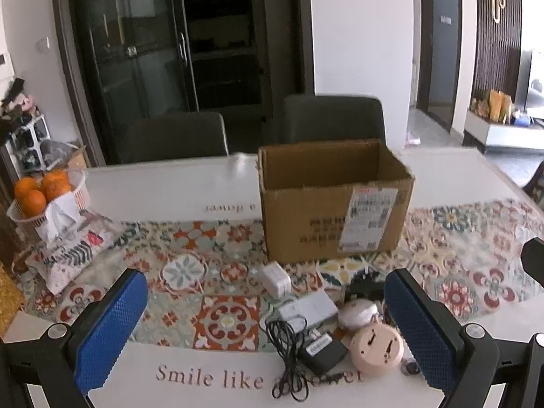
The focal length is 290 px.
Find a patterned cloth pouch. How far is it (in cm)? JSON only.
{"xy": [63, 259], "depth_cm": 43.8}
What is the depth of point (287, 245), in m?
0.456
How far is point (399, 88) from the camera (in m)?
1.508
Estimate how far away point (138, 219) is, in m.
0.619
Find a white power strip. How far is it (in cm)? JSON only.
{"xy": [314, 307], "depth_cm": 38.5}
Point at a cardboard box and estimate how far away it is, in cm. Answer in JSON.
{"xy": [332, 199], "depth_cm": 40.6}
